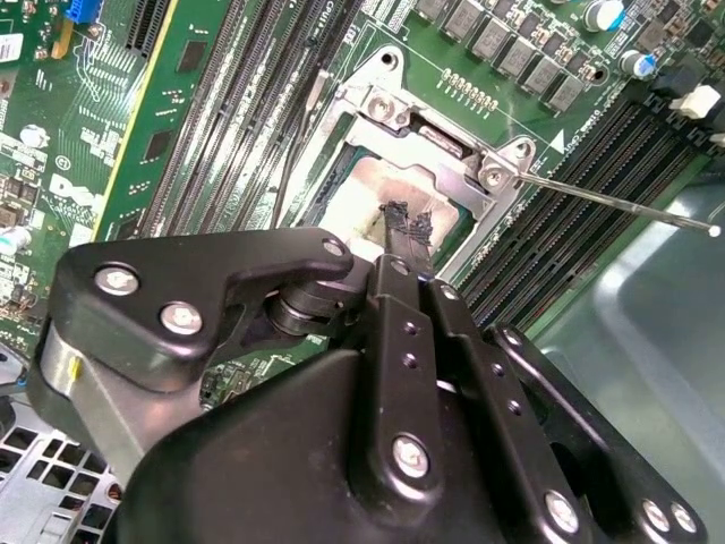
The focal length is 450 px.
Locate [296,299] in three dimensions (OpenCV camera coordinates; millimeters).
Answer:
(-15, 7, 106)

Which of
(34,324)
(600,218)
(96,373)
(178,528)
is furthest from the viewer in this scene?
(34,324)

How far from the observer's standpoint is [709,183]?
0.528 feet

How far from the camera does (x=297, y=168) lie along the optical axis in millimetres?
159

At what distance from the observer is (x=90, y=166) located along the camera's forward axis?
160mm

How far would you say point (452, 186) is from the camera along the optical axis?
0.157 m

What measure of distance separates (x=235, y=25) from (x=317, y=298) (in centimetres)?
8.9

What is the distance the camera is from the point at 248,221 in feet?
0.555

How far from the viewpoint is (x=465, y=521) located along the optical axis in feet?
0.212

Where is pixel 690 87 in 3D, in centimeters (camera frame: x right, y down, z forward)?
(9.8, -5.4, 13.2)

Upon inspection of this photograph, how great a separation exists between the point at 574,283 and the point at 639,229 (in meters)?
0.032

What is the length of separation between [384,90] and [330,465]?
0.385 feet

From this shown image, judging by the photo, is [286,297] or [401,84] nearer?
[286,297]

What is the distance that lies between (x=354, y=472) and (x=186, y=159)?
12.8 centimetres

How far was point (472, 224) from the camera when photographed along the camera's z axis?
0.168 metres

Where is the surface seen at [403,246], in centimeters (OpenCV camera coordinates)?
(1.4, -0.7, 14.2)

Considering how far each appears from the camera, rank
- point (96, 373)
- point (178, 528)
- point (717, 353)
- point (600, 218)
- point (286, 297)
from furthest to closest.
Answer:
point (600, 218) > point (717, 353) > point (286, 297) > point (96, 373) > point (178, 528)

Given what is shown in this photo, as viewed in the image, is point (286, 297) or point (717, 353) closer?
point (286, 297)

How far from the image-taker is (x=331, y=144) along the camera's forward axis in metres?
0.154

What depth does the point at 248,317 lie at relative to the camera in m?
0.099

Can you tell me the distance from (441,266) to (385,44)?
83 mm

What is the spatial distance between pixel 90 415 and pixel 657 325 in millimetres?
170

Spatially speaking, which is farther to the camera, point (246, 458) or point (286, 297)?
point (286, 297)
